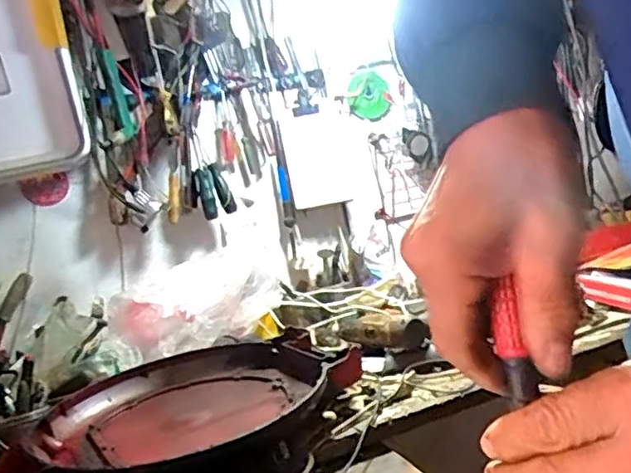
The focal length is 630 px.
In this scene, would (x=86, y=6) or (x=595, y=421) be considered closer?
(x=595, y=421)

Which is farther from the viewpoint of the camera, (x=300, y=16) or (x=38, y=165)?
(x=300, y=16)

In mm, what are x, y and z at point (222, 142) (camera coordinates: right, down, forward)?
(-180, -182, 1229)

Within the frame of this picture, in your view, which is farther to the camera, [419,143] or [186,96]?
[419,143]

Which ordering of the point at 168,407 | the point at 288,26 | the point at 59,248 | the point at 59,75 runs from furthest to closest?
the point at 288,26
the point at 59,248
the point at 59,75
the point at 168,407

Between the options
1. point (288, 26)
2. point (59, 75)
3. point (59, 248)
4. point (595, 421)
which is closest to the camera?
point (595, 421)

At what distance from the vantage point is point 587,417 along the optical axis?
0.25 metres

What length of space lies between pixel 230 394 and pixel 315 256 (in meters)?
0.50

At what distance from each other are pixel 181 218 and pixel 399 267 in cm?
44.0

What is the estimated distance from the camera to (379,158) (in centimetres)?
134.3

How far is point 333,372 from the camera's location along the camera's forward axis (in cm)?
77.1

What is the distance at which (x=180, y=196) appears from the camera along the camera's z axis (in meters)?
1.18

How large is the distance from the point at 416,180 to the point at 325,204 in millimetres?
227

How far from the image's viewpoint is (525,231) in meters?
0.26

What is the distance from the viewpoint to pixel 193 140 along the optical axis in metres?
1.18

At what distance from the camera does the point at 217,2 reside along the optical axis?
1.22 metres

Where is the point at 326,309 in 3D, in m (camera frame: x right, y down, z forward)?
(0.022, 0.139, 1.212)

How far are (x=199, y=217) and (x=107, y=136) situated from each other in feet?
0.75

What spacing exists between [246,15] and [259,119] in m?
0.21

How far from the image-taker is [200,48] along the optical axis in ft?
3.89

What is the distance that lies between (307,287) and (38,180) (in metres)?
0.53

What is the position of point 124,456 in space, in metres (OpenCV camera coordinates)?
(-0.212, 0.244, 0.708)

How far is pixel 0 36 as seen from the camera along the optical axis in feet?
3.50
